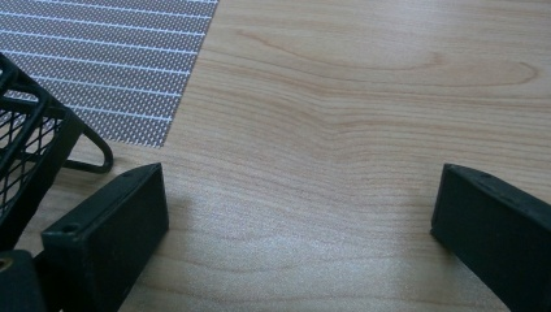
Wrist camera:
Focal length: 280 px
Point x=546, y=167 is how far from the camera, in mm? 107
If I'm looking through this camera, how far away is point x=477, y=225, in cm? 7.1
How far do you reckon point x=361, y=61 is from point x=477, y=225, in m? 0.086
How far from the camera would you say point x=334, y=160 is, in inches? 4.2
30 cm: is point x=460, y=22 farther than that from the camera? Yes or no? no
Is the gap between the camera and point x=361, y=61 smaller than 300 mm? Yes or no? yes
